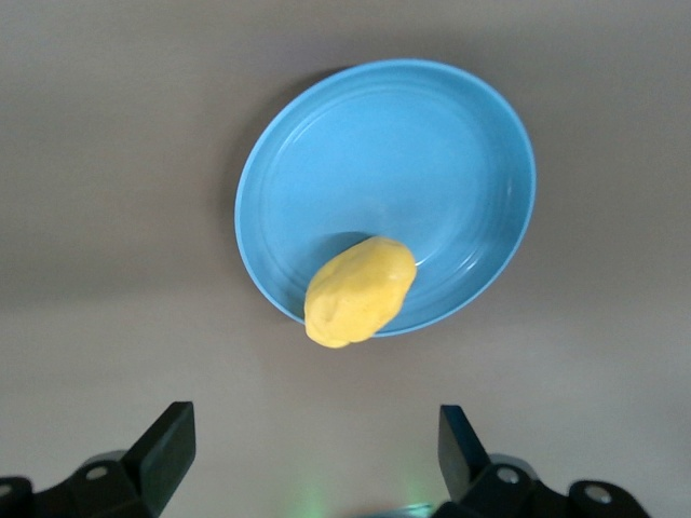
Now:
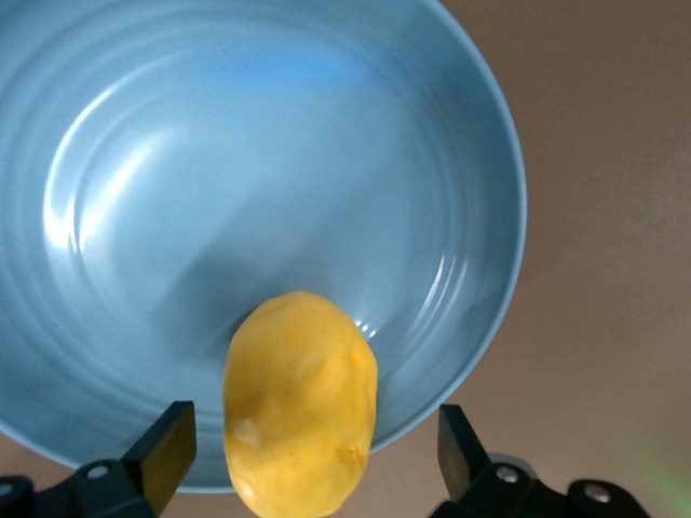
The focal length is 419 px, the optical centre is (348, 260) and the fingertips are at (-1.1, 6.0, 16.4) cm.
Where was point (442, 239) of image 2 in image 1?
[475, 234]
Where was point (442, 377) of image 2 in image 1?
[440, 309]
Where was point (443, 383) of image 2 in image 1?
[438, 313]
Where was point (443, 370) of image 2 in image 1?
[442, 305]
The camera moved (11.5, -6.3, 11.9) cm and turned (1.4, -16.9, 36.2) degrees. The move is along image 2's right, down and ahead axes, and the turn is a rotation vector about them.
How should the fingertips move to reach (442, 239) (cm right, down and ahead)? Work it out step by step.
Match in image 1: (475, 234)
Lens distortion: small
With the camera's turn undone = (475, 234) rotated by (-1.4, 16.9, -36.2) degrees = (573, 121)
Disparity in x = 573 − 442 = 131 px
Pixels from centre = 573 − 348 = 225 px
Depth = (focal length × move right − pixels from centre × move ahead) / disparity = (419 × 11.5 − 225 × 11.9) / 131 = (4818.5 − 2677.5) / 131 = 2141 / 131 = 16.3 cm
Right of the camera = (x − centre x) × depth / focal length = (442 − 348) × 16.3 / 419 = 3.7 cm
Down from the camera = (y − centre y) × depth / focal length = (239 − 260) × 16.3 / 419 = -0.8 cm
Offset = (right, down, depth) − fingertips = (3.7, -0.8, 16.3) − (-1.1, 6.0, 16.4) = (4.8, -6.8, -0.1) cm
Is that point where the fingertips would close? no
